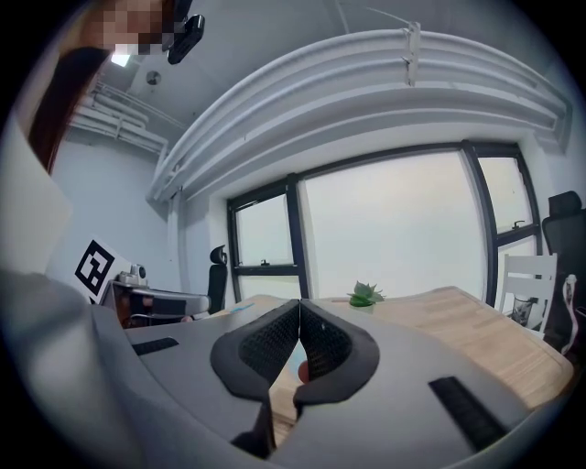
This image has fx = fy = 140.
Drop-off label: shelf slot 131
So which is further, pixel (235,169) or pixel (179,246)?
Looks like pixel (179,246).

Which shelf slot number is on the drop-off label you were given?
The label says shelf slot 131.

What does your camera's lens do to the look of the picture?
Fisheye distortion with dark corners.

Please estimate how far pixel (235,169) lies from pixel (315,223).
Roughly 37.9 in.

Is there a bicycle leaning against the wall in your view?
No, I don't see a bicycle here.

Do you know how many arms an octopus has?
Eight arms.

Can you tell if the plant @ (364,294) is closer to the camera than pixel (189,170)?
Yes.

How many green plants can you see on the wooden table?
Just one.

